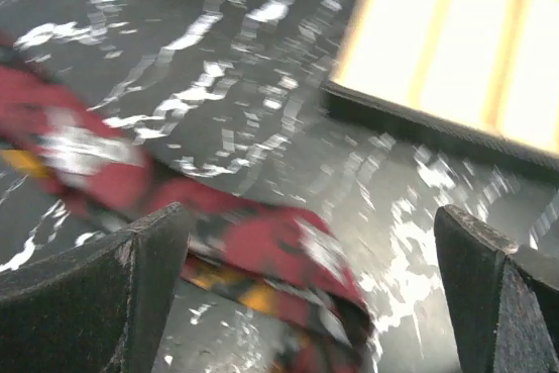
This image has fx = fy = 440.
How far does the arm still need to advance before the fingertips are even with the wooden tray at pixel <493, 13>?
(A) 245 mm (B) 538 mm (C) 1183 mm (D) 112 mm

(A)

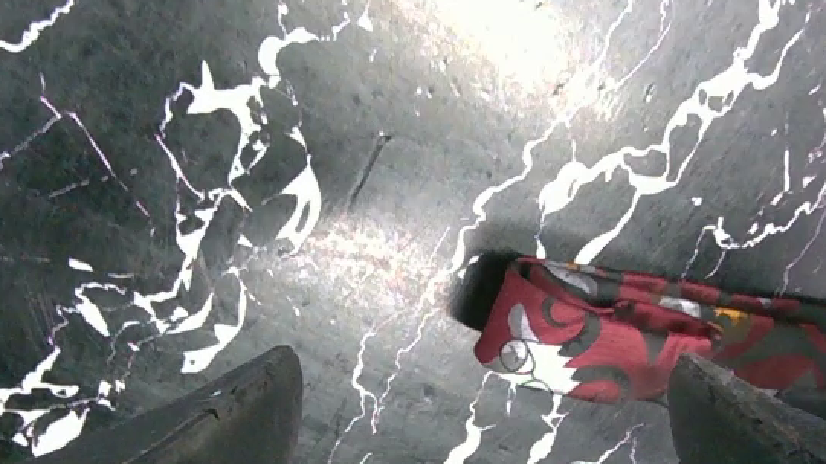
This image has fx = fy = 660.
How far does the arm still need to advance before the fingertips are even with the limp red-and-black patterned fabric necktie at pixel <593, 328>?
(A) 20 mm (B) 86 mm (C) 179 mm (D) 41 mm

(D)

